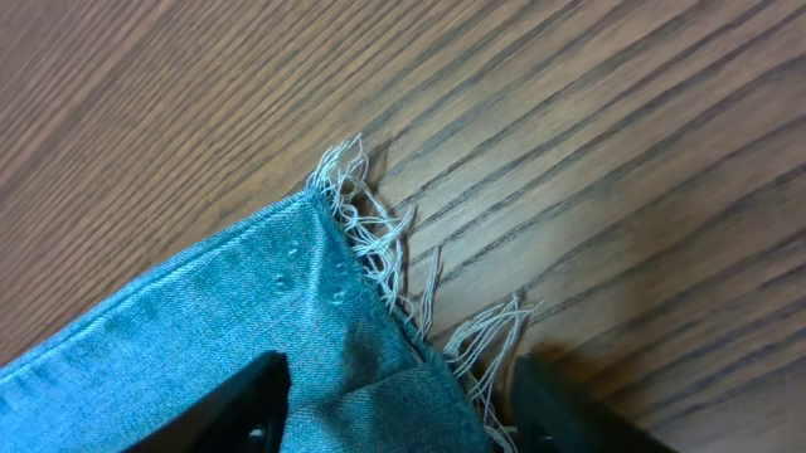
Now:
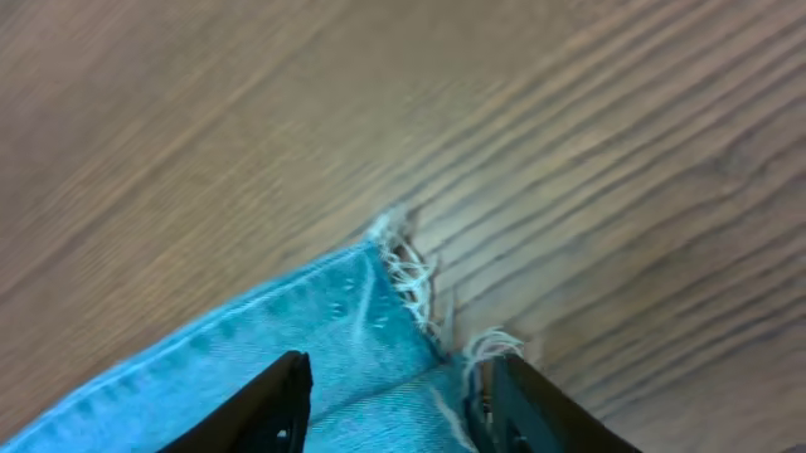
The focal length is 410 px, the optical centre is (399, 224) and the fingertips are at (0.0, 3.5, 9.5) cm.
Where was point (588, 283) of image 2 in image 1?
[626, 239]
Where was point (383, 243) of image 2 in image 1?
[334, 190]
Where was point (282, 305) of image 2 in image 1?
[211, 275]
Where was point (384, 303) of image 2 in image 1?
[341, 272]
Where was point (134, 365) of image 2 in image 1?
[45, 352]
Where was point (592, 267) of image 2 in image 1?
[631, 215]
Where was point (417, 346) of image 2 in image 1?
[384, 330]
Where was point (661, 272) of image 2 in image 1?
[739, 218]
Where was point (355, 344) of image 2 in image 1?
[306, 326]
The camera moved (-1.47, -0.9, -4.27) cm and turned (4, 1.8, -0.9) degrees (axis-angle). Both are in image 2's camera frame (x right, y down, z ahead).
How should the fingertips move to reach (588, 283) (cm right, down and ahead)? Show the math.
In image 1: (626, 239)
Lens distortion: small
With the camera's turn undone = (626, 239) rotated by (-4, -1.8, 0.9) degrees = (610, 271)
Shift in x = 610 - 588 = 22 px
Pixels from centre = 610 - 399 = 211 px
Depth = (focal length * move right - pixels from centre * move ahead) / shift = (410 * (-1.47) - 211 * (-4.27)) / 22 = (-602.7 - (-900.97)) / 22 = 298.27 / 22 = 13.6 cm
Right of the camera = (x - centre x) * depth / focal length = (588 - 399) * 13.6 / 410 = 6.3 cm
Down from the camera = (y - centre y) * depth / focal length = (283 - 224) * 13.6 / 410 = 2.0 cm
Offset = (right, down, depth) - fingertips = (6.3, 2.0, 13.6) - (0.0, 3.5, 9.5) = (6.3, -1.5, 4.1) cm
Between the fingers? no
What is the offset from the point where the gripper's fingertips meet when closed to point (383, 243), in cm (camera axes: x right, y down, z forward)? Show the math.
In image 1: (334, 190)
Lens distortion: small
With the camera's turn undone = (334, 190) rotated by (-4, -1.8, 0.9) degrees = (321, 217)
Shift in x = 321 - 383 = -62 px
Pixels from centre = 321 - 399 = -78 px
Depth = (focal length * move right - pixels from centre * move ahead) / shift = (410 * (-1.47) - (-78) * (-4.27)) / (-62) = (-602.7 - 333.06) / (-62) = -935.76 / (-62) = 15.1 cm
Right of the camera = (x - centre x) * depth / focal length = (383 - 399) * 15.1 / 410 = -0.6 cm
Down from the camera = (y - centre y) * depth / focal length = (243 - 224) * 15.1 / 410 = 0.7 cm
Offset = (right, down, depth) - fingertips = (-0.6, 0.7, 15.1) - (0.0, 3.5, 9.5) = (-0.6, -2.8, 5.6) cm
Between the fingers? no
